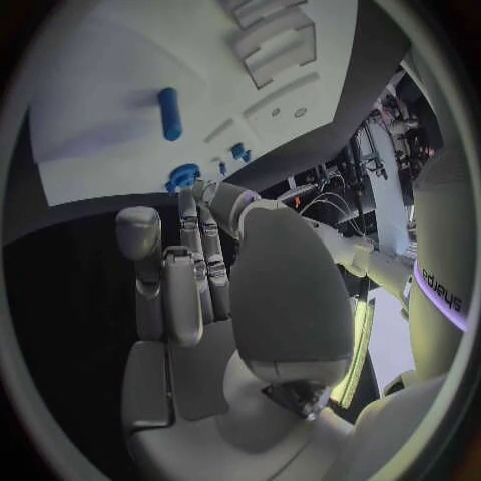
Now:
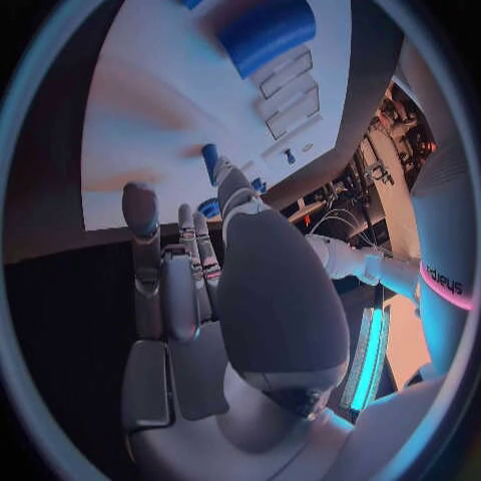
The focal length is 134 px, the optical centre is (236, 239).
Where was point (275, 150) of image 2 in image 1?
[259, 109]
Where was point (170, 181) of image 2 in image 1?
[130, 142]
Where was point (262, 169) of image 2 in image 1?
[244, 133]
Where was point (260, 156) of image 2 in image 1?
[241, 115]
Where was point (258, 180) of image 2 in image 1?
[239, 146]
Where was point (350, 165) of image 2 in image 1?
[346, 150]
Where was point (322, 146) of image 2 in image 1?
[318, 117]
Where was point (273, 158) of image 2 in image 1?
[257, 120]
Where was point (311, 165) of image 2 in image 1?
[304, 139]
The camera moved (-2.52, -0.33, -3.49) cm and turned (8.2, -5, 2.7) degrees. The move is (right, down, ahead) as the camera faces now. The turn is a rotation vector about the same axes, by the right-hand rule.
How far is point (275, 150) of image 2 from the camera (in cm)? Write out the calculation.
Match in image 1: (259, 109)
Lens distortion: too large to triangulate
Depth ≈ 20.3 cm
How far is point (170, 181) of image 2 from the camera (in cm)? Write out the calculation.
Match in image 1: (130, 142)
Lens distortion: too large to triangulate
Depth ≈ 17.1 cm
